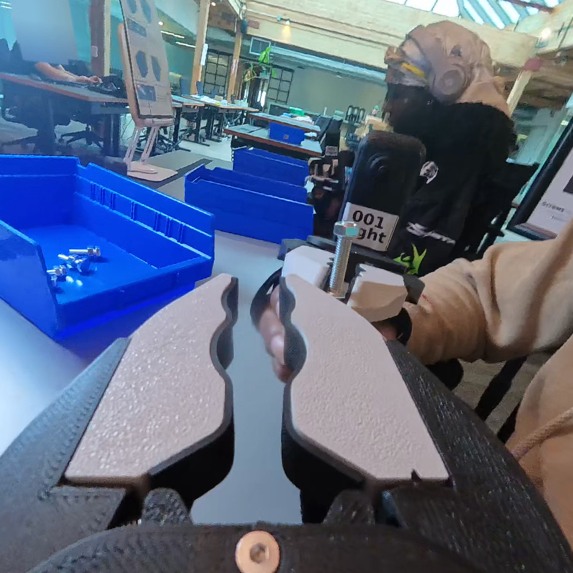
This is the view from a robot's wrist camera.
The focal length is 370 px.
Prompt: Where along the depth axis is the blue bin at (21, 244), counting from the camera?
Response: 0.283 metres

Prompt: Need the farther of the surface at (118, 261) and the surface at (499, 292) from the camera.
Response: The surface at (118, 261)

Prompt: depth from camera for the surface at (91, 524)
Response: 0.053 metres

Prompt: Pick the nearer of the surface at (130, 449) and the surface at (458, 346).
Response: The surface at (130, 449)

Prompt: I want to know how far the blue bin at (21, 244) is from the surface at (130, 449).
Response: 0.294 metres

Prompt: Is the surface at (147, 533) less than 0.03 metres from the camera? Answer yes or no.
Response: No

